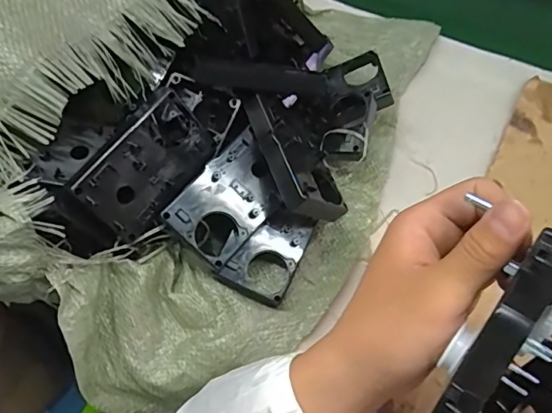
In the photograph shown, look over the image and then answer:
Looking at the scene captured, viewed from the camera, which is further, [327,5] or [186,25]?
[327,5]

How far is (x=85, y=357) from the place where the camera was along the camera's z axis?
1.110 feet

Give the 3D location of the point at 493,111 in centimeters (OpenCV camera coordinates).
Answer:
(22.1, -9.6, 47.6)

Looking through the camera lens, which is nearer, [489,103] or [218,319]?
[218,319]

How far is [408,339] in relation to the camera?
0.223m

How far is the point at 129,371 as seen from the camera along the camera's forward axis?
0.347 meters

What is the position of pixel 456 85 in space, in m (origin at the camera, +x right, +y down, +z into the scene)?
(0.190, -0.127, 0.493)

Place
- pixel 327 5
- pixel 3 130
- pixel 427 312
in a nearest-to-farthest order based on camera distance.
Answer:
pixel 427 312, pixel 3 130, pixel 327 5

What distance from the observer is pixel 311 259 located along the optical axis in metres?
0.393

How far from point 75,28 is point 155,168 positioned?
11.9cm

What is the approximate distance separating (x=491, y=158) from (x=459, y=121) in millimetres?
51

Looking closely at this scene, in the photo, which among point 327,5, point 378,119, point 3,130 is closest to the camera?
point 3,130

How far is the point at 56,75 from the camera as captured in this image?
0.319 meters

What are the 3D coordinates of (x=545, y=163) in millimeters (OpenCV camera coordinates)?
(256, -41, 446)

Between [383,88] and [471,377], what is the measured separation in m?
0.290

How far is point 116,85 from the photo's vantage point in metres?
0.365

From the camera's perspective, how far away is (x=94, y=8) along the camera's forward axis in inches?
14.02

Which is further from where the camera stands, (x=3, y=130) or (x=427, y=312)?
(x=3, y=130)

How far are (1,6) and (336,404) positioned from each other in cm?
32.8

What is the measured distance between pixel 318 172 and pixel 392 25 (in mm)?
250

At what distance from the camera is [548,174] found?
17.31 inches

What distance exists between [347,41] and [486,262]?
14.75 inches

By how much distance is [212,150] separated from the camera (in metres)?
0.365
